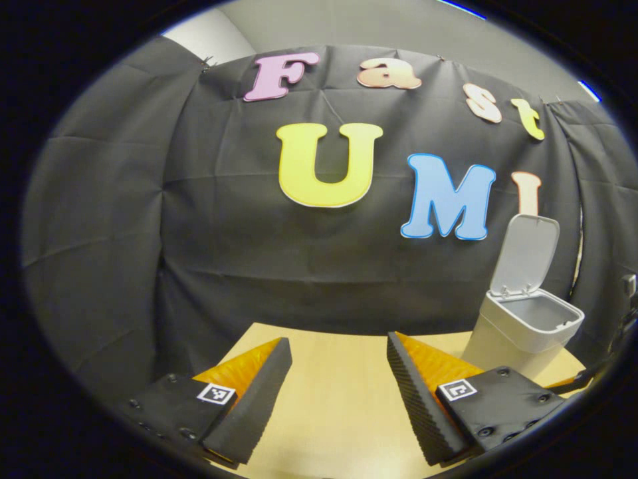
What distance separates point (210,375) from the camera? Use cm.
7.6 cm.
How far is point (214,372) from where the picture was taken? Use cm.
8.0 cm.
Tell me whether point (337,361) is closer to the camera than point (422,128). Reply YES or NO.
YES.
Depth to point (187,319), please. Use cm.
75.6 cm.
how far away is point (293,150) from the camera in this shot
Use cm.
70.6 cm.
